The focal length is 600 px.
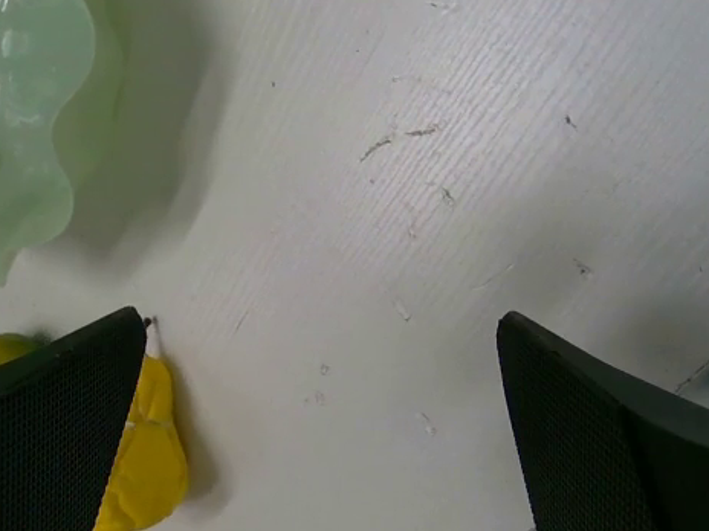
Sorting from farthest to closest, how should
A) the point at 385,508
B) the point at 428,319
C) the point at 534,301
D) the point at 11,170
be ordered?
the point at 11,170
the point at 385,508
the point at 428,319
the point at 534,301

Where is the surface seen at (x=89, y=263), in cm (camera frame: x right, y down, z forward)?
(-15.6, -0.2, 35.0)

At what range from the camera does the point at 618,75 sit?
0.194 meters

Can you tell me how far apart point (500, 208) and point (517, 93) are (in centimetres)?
4.1

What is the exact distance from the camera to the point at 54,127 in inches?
9.59

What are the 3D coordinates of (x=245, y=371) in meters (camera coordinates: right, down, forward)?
(-0.054, 0.053, 0.299)

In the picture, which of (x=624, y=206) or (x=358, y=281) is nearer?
(x=624, y=206)

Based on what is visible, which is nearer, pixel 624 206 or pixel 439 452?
pixel 624 206

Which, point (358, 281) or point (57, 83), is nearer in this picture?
point (358, 281)

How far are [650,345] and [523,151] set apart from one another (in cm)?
7.9

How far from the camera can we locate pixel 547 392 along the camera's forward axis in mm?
116

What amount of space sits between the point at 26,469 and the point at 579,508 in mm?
92

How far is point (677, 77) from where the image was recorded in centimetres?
18.6

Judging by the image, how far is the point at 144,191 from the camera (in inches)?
12.43

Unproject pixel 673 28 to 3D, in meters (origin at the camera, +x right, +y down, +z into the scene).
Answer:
(0.098, -0.073, 0.184)

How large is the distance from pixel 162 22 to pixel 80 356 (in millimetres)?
225

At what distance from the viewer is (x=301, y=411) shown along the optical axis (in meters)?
0.285

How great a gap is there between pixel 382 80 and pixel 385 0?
30 millimetres

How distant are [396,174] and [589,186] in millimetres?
73

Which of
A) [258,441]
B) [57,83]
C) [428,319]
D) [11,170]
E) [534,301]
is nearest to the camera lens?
[534,301]

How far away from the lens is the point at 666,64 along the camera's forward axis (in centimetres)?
18.7

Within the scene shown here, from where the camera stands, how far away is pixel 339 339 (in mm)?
267

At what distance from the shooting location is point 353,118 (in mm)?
245
